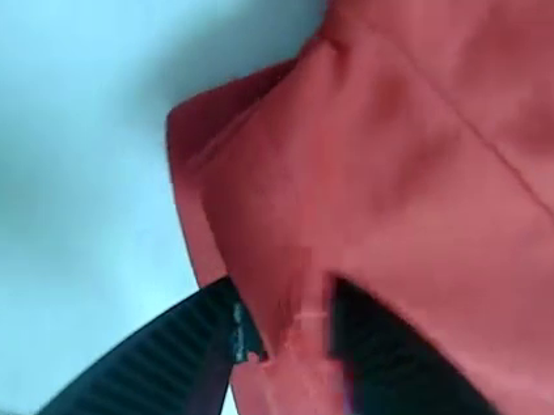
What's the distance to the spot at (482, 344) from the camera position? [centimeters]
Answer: 15.1 cm
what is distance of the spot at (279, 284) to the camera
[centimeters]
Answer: 12.6 cm
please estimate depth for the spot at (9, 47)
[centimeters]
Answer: 12.6 cm
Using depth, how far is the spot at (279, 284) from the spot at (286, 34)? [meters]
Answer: 0.053 m
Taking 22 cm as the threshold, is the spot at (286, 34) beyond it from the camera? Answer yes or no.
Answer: no
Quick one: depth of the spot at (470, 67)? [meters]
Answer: 0.131 m
